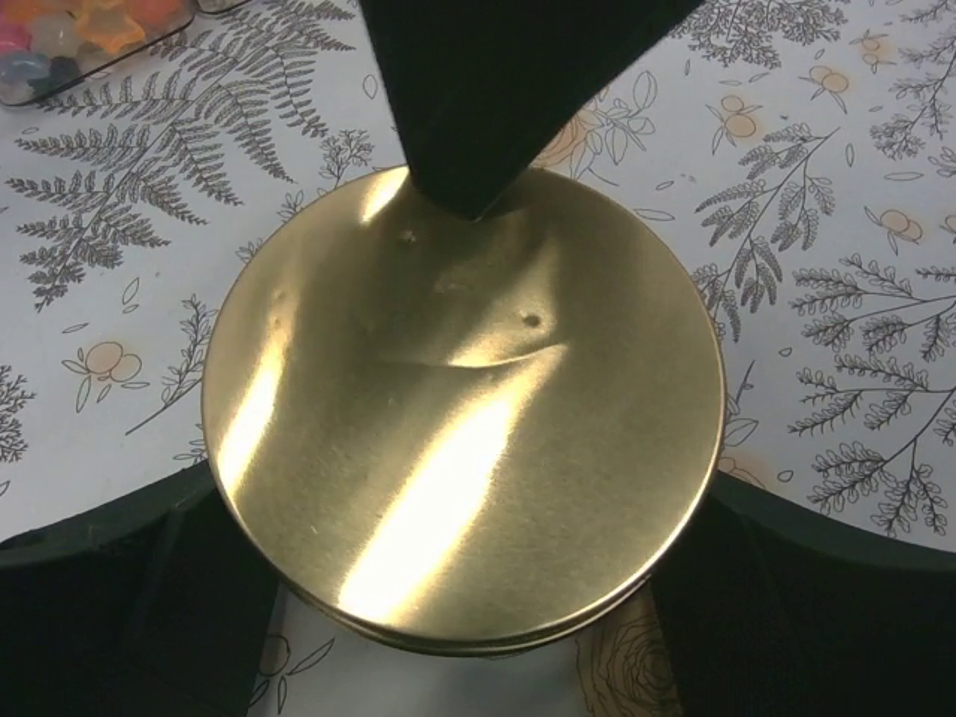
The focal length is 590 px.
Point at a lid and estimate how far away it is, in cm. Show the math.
Pixel: (465, 405)
Edge pixels: (202, 408), (723, 414)
Apparent size = √((723 - 202)² + (414 - 408)²) = 521 px
Actual size ≈ 7.8 cm
Distance from the camera = focal length × actual size / apparent size = 590 × 7.8 / 521 = 8.8 cm
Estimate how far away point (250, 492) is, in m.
0.083
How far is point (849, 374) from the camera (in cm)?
16.6
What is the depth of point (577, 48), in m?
0.073
